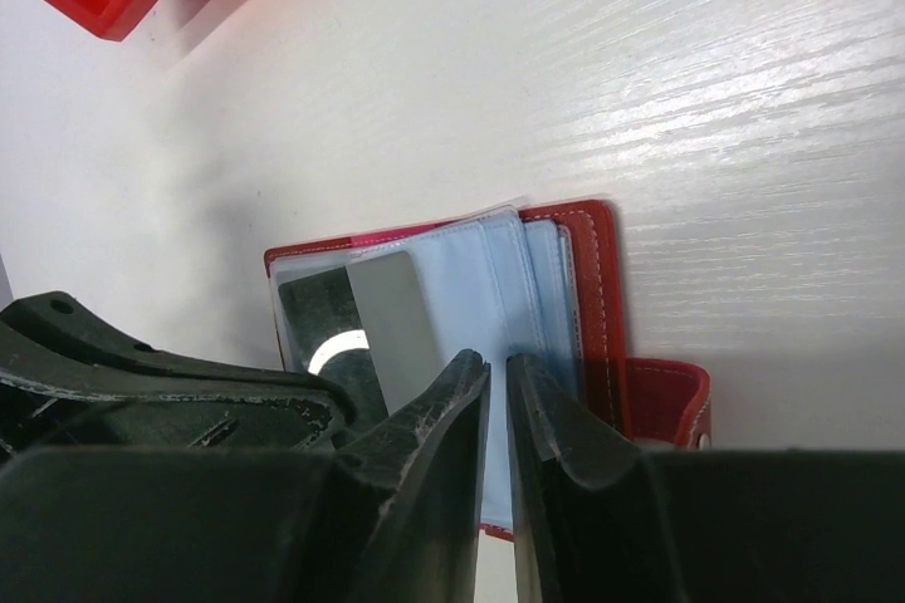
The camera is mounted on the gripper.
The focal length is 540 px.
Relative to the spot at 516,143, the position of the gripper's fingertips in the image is lower.
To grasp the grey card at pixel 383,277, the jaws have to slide left.
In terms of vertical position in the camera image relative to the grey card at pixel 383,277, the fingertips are further down.
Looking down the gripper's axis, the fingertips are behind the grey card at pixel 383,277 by 35 millimeters.
